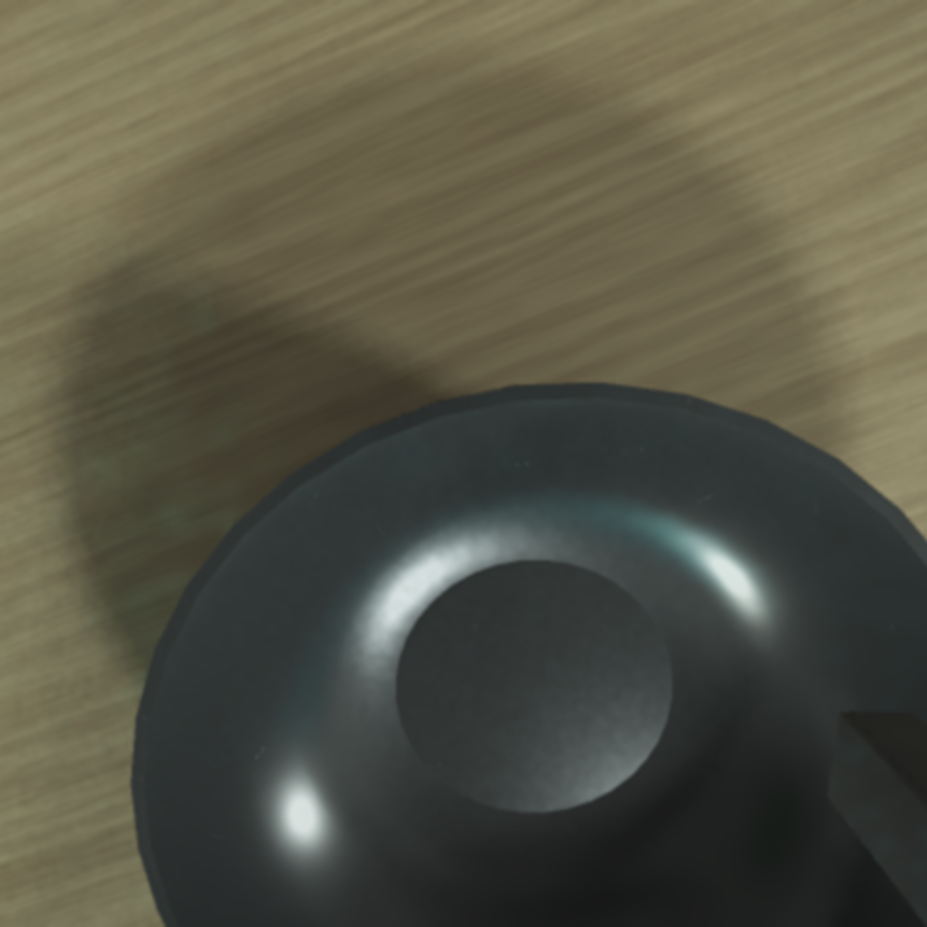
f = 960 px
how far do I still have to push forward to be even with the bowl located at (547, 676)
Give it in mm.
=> 136 mm
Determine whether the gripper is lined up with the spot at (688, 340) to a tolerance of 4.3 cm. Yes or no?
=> No
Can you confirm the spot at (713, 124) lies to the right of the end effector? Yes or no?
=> Yes
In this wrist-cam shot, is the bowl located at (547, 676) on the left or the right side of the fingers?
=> Right
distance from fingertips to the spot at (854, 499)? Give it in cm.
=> 12.6 cm
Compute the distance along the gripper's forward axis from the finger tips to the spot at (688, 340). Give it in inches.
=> 5.5 in
